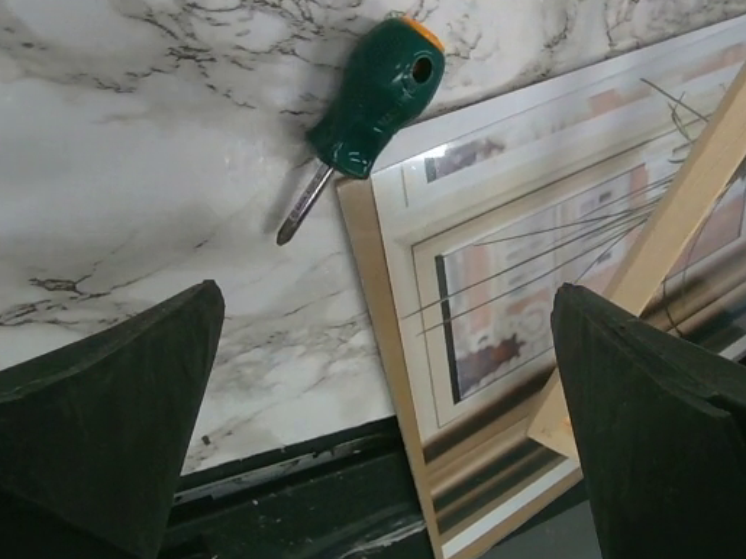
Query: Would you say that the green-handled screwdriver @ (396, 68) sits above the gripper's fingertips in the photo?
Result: yes
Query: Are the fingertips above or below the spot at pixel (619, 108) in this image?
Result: below
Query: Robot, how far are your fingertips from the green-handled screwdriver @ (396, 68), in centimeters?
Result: 8.9 centimetres
